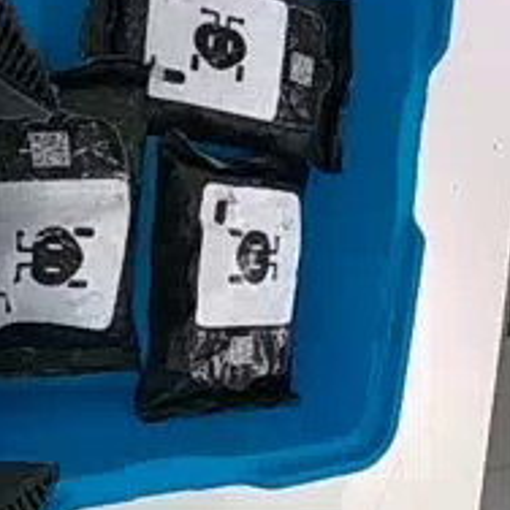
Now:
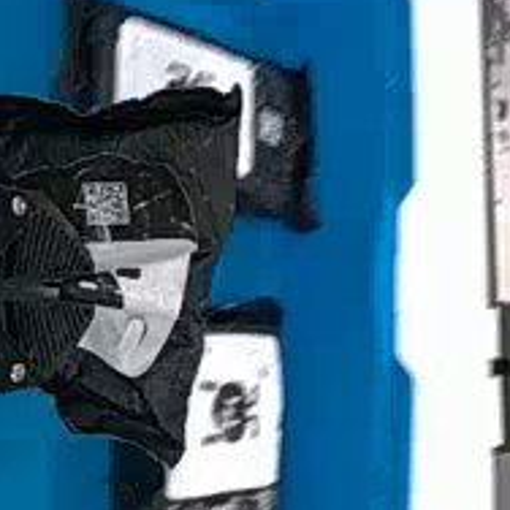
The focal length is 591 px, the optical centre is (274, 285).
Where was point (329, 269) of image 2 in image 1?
[357, 132]
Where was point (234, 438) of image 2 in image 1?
[256, 279]
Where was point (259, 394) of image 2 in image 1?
[279, 245]
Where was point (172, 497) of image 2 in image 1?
[200, 324]
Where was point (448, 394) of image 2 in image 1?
[467, 263]
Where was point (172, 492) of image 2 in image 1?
[200, 319]
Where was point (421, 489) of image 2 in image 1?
[430, 346]
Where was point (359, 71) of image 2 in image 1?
out of view
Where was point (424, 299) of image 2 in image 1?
[454, 170]
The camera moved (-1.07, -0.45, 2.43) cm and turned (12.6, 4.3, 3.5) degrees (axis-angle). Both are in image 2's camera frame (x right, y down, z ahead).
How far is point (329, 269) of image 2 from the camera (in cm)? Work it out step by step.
In image 1: (357, 132)
Lens distortion: small
Without the rotation = (357, 132) rotated by (-12.6, -4.3, -3.5) degrees = (305, 263)
Parallax in x = 305 - 329 = -24 px
Pixels from centre = 305 - 274 = 31 px
Depth = (focal length · move right - pixels from centre · move ahead) / parallax = (591 · (-1.07) - 31 · 2.43) / (-24) = (-632.37 - 75.33) / (-24) = -707.7 / (-24) = 29.5 cm
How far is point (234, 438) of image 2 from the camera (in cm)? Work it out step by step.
In image 1: (256, 279)
Lens distortion: small
Without the rotation = (256, 279) rotated by (-12.6, -4.3, -3.5) degrees = (214, 414)
Parallax in y = 414 - 438 = -24 px
Pixels from centre = 414 - 285 = 129 px
Depth = (focal length · move down - pixels from centre · move ahead) / parallax = (591 · (-0.45) - 129 · 2.43) / (-24) = (-265.95 - 313.47) / (-24) = -579.42 / (-24) = 24.1 cm
